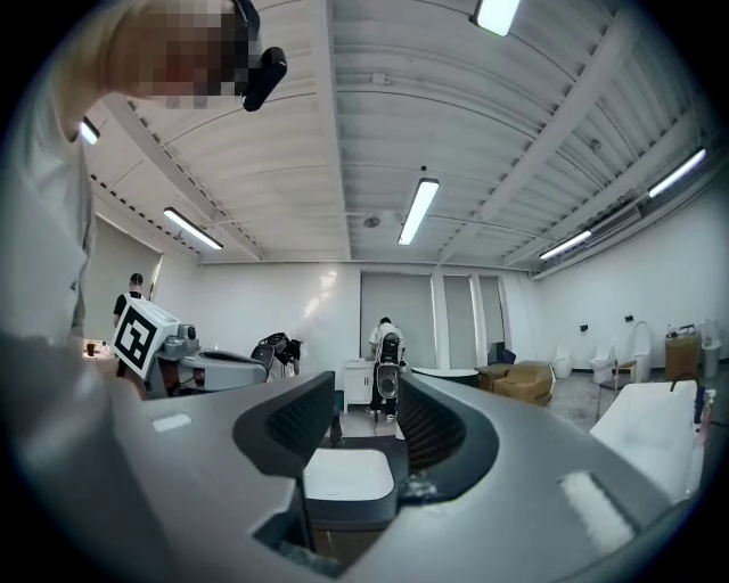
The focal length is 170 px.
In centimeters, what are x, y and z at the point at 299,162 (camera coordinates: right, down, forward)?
(-67.7, -124.6, 141.4)

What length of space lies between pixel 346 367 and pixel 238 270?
319.8cm

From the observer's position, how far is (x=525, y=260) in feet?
10.448

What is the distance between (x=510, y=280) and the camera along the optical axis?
3.477 meters

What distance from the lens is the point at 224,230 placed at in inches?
85.60

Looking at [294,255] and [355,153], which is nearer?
[355,153]

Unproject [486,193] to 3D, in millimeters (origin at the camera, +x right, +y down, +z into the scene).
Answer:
(1474, -1173, 1712)

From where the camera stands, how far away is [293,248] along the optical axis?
127.39 inches

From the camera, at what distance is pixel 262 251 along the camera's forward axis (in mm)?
3222

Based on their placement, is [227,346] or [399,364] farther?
[227,346]

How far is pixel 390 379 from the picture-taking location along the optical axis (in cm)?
209.2

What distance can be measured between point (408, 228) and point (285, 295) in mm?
2646

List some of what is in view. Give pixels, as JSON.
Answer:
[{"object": "white basin", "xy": [349, 475]}]

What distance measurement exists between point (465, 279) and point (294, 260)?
12.348 ft

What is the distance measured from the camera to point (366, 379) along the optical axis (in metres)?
2.407

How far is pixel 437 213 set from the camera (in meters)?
2.205

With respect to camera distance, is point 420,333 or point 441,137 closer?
point 441,137

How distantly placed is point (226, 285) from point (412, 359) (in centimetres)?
435.4
